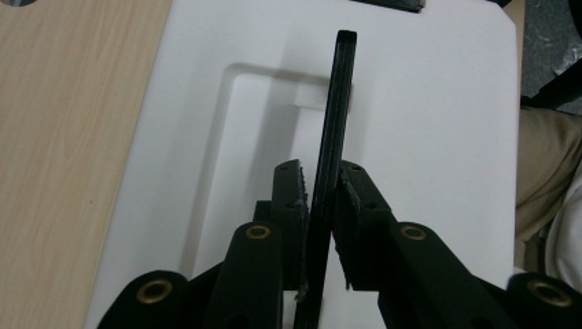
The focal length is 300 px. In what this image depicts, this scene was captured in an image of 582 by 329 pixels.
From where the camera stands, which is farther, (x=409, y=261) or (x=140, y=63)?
(x=140, y=63)

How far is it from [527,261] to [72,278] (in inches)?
19.49

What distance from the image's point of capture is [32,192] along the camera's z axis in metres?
0.265

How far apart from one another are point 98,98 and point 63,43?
0.067 metres

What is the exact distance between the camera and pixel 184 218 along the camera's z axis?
12.8cm

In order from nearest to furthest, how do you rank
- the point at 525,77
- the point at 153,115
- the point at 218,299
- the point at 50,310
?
1. the point at 218,299
2. the point at 153,115
3. the point at 50,310
4. the point at 525,77

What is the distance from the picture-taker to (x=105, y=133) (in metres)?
0.277

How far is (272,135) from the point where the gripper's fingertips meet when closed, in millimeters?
41

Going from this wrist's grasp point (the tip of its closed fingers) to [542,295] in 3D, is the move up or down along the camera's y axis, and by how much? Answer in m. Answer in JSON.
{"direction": "down", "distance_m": 0.017}

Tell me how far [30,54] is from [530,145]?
57.7 cm

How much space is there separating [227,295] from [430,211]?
11.4 centimetres

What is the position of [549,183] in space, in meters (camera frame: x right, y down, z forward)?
(0.334, 0.023, 0.381)

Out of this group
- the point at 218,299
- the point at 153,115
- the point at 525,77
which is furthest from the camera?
the point at 525,77

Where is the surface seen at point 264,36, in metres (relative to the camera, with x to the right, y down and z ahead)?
(-0.013, -0.064, 0.147)

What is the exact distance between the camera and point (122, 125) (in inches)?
11.03

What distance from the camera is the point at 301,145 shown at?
0.460 ft

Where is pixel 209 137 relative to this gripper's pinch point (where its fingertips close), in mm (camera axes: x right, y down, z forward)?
(-47, -20, 23)

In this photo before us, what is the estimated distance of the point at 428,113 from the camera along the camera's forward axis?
0.483 ft

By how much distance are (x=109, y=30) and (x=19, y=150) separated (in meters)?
0.139

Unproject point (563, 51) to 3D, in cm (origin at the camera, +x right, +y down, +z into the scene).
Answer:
(93.6, -39.1, 101.8)

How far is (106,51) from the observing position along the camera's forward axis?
28.9 centimetres

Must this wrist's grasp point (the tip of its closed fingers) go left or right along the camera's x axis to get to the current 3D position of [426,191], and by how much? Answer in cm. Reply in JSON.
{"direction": "right", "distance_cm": 5.4}

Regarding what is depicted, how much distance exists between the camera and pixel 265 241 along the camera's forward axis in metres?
0.068

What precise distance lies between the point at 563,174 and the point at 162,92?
1.576 ft

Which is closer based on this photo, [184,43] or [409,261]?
[409,261]

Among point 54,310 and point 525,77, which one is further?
point 525,77

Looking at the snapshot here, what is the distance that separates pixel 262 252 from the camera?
2.54 inches
